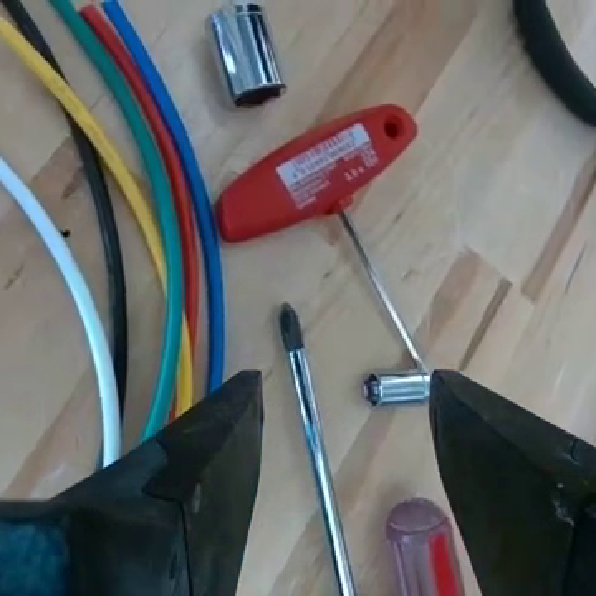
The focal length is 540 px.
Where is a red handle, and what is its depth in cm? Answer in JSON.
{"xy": [298, 187], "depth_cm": 16.6}
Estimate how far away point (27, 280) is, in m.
0.151
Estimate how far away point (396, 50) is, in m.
0.198
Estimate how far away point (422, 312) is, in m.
0.199
